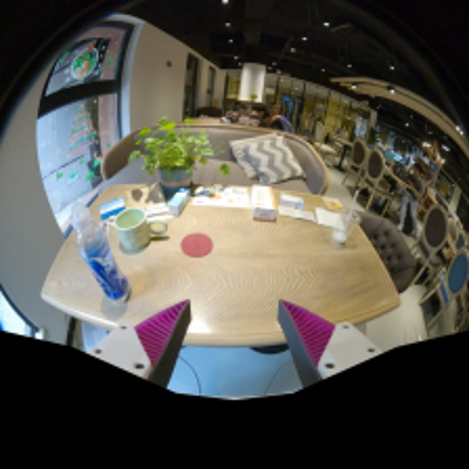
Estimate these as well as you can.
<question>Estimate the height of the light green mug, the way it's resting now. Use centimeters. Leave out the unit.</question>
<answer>7.7</answer>
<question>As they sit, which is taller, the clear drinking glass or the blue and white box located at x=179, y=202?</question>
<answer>clear drinking glass</answer>
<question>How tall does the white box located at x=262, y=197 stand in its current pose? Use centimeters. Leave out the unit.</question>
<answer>4.7</answer>
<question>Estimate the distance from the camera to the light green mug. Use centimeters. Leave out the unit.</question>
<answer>50.3</answer>
